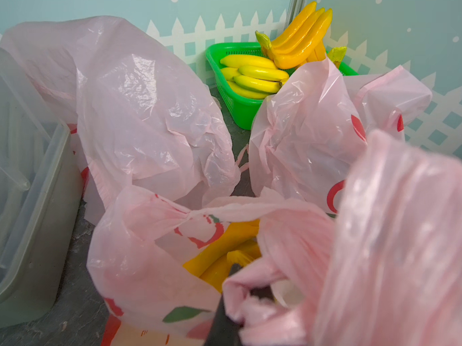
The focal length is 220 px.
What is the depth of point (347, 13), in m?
0.625
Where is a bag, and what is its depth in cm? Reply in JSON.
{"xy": [112, 82], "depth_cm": 23.3}
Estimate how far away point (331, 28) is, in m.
0.668
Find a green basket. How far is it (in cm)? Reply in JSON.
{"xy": [242, 107], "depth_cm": 47.3}
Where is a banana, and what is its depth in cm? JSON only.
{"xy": [235, 60], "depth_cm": 58.9}
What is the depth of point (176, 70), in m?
0.279
